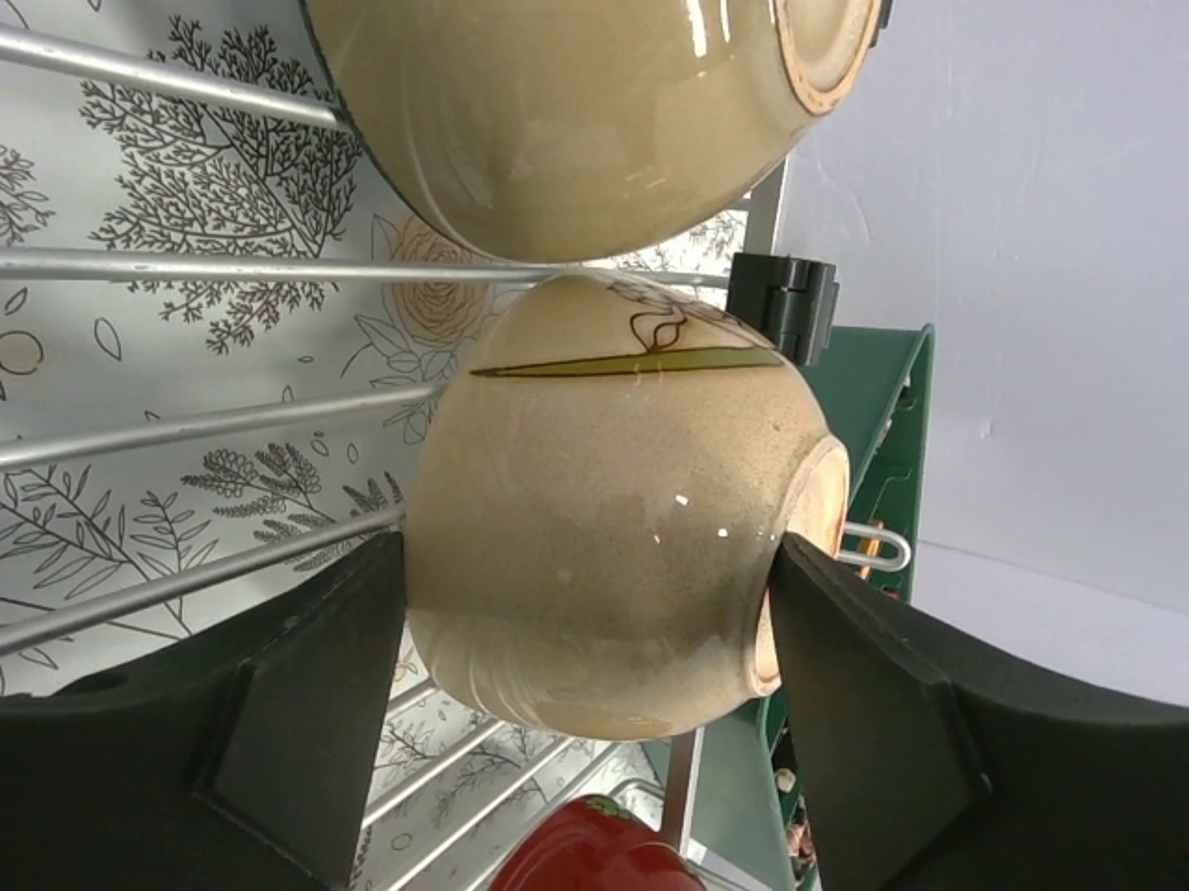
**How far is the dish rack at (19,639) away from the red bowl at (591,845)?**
16.0 centimetres

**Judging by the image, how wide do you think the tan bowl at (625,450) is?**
6.5 centimetres

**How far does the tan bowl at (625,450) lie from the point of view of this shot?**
12.5 centimetres

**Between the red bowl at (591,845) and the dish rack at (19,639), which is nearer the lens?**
the dish rack

